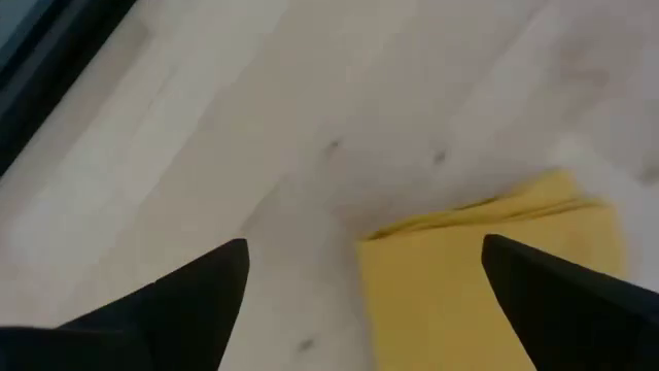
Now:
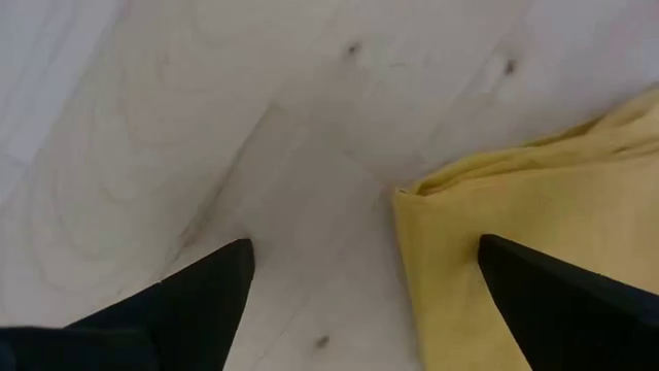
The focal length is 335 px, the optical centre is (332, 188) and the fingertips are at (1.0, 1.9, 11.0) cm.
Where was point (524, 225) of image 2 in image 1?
[448, 264]
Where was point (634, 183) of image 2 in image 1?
[528, 239]
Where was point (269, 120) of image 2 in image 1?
[274, 192]
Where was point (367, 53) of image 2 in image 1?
[344, 146]
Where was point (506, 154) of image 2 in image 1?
[437, 213]
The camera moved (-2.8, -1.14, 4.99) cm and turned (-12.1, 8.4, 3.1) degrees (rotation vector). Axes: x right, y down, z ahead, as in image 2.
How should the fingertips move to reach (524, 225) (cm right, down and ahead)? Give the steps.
Match in image 1: (448, 264)
Lens distortion: small
Corrected for the turn = (448, 264) rotated by (12.1, -8.4, -3.1) degrees = (395, 186)
Shift in x = 395 - 524 = -129 px
Pixels from centre = 395 - 332 = 63 px
Depth = (focal length * move right - pixels from centre * move ahead) / shift = (335 * (-2.8) - 63 * 4.99) / (-129) = (-938 - 314.37) / (-129) = -1252.37 / (-129) = 9.7 cm
Right of the camera = (x - centre x) * depth / focal length = (524 - 332) * 9.7 / 335 = 5.6 cm
Down from the camera = (y - centre y) * depth / focal length = (225 - 188) * 9.7 / 335 = 1.1 cm
Offset = (right, down, depth) - fingertips = (5.6, 1.1, 9.7) - (1.0, 1.9, 11.0) = (4.6, -0.8, -1.3) cm
Between the fingers? maybe
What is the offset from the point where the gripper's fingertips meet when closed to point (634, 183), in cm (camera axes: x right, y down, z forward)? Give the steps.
Match in image 1: (528, 239)
Lens distortion: small
Corrected for the turn = (528, 239) rotated by (12.1, -8.4, -3.1) degrees = (466, 158)
Shift in x = 466 - 634 = -168 px
Pixels from centre = 466 - 332 = 134 px
Depth = (focal length * move right - pixels from centre * move ahead) / shift = (335 * (-2.8) - 134 * 4.99) / (-168) = (-938 - 668.66) / (-168) = -1606.66 / (-168) = 9.6 cm
Right of the camera ≈ 8.8 cm
Down from the camera ≈ -0.1 cm
Offset = (right, down, depth) - fingertips = (8.8, -0.1, 9.6) - (1.0, 1.9, 11.0) = (7.8, -2.0, -1.4) cm
Between the fingers? no
